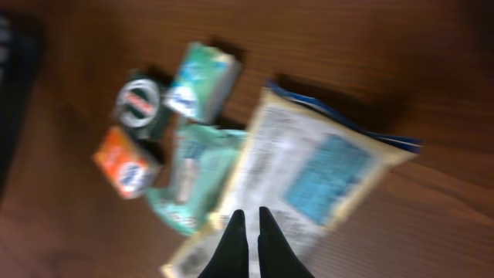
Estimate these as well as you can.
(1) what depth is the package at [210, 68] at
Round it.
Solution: Approximately 0.24 m.
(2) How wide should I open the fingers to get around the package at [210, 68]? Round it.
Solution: Approximately 0.06 m.
